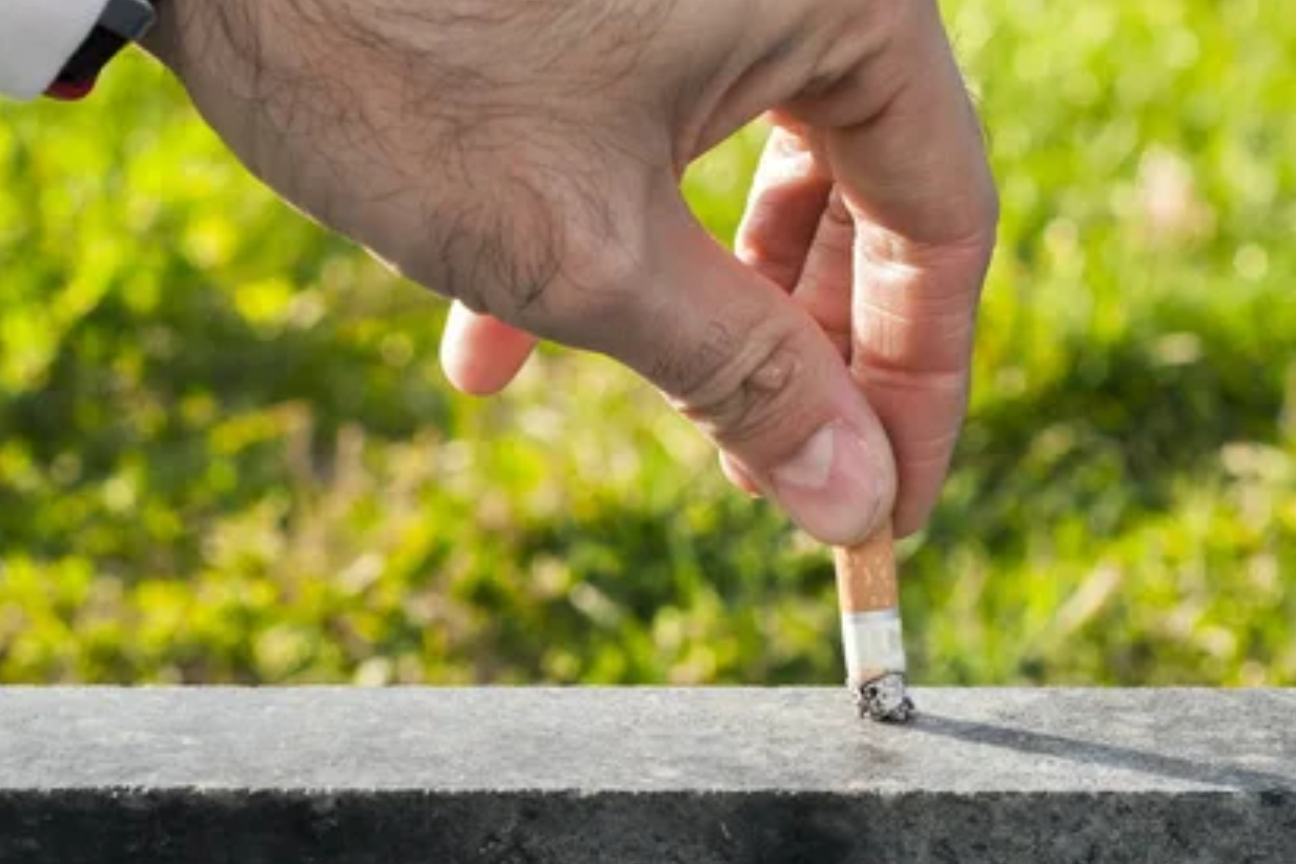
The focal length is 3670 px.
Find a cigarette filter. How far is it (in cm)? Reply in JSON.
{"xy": [875, 629], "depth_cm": 49.8}
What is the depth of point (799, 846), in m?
0.462
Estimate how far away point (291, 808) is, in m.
0.458
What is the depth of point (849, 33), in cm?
43.6
